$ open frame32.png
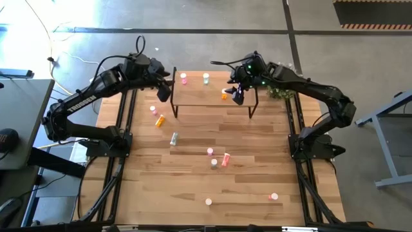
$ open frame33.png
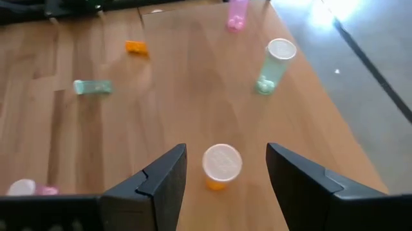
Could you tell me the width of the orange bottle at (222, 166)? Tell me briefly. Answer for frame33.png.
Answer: Maybe 2.7cm.
